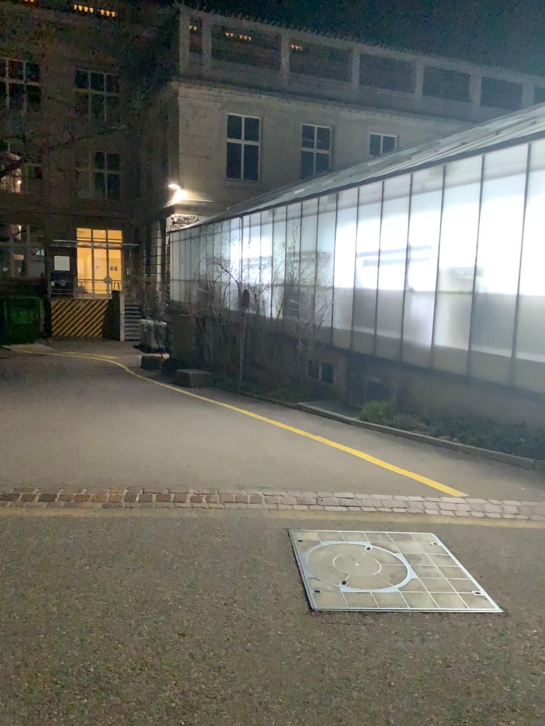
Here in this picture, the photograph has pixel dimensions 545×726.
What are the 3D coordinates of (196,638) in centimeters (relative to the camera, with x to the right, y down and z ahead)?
(-37, 138, 293)

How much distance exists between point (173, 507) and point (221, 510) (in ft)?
1.21

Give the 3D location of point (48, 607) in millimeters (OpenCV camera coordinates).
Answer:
(-1164, 1315, 3143)

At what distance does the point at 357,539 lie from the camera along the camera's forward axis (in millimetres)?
4207

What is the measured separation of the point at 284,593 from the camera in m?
3.42

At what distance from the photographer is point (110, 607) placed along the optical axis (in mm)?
3174

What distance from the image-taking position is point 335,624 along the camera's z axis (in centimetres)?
312

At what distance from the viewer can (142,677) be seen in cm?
262

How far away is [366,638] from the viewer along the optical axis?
9.86 feet

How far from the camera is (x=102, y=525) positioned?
13.9 feet

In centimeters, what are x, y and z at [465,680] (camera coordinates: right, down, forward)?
(88, 147, 272)

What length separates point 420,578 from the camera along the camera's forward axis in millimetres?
3658

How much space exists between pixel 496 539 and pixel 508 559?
314 millimetres

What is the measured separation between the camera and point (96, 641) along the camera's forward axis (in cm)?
287
